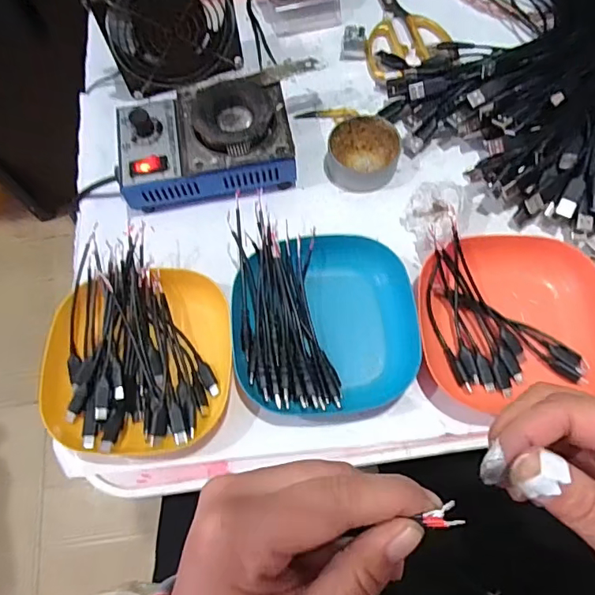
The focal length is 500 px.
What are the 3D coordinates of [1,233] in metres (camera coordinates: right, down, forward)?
(-0.687, -0.150, 1.158)

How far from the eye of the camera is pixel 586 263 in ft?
1.237

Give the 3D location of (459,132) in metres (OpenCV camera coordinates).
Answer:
(0.150, -0.152, 0.461)

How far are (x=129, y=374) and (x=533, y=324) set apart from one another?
0.315m

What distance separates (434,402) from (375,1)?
0.432 meters

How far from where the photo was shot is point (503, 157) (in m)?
0.420

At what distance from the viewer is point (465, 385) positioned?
1.210ft

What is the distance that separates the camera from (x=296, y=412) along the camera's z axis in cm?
36.4

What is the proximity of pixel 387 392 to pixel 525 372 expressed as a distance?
106 mm

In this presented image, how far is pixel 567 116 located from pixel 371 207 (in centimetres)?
18.3

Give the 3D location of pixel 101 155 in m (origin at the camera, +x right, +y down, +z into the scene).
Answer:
(-0.190, -0.138, 0.481)

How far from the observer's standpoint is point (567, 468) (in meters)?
0.196

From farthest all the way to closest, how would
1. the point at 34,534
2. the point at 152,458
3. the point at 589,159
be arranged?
the point at 34,534
the point at 589,159
the point at 152,458

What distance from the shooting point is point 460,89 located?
43.9 cm

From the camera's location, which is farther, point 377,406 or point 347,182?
point 347,182

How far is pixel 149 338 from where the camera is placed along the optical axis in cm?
38.8

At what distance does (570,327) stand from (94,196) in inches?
16.42

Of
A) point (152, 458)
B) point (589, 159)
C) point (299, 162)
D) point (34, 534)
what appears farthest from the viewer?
point (34, 534)

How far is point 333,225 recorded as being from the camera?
1.437 ft

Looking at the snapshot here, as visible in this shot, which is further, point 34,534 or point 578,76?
point 34,534

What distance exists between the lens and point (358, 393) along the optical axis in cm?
37.0

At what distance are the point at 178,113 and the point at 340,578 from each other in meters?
0.388
